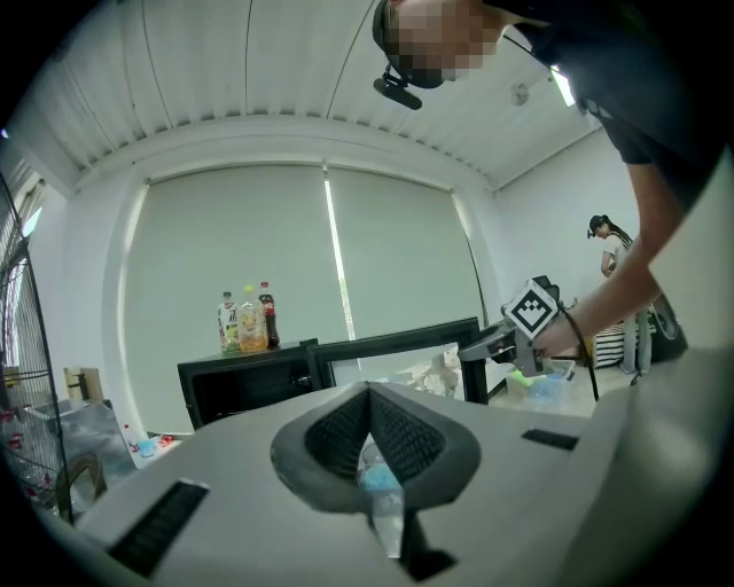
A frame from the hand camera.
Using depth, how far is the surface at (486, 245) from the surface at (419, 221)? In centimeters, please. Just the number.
93.9

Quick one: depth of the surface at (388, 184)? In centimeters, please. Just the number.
165.8

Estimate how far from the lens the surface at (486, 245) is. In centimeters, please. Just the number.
181.5

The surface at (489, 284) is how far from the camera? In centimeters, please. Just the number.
185.2

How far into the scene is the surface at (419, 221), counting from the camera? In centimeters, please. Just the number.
170.8

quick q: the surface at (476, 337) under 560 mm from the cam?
Yes.

